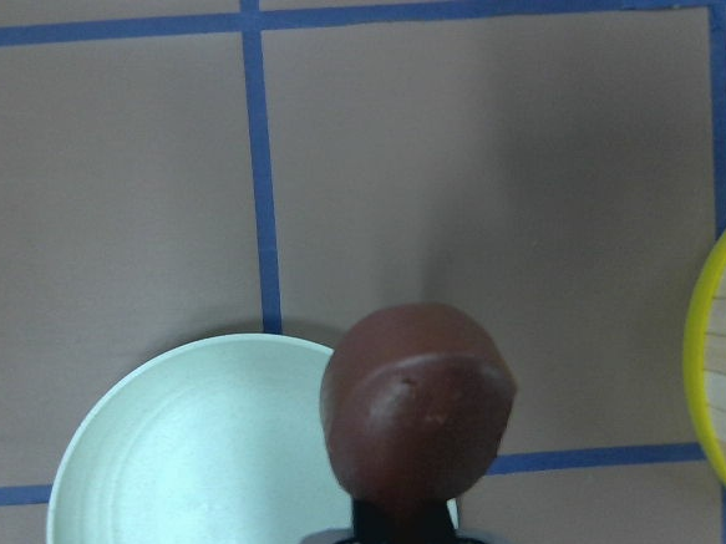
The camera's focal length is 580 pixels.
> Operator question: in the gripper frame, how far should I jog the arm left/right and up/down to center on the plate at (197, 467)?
Shift 4 in to the left and 2 in down.
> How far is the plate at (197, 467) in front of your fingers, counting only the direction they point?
That'd be 6 in.
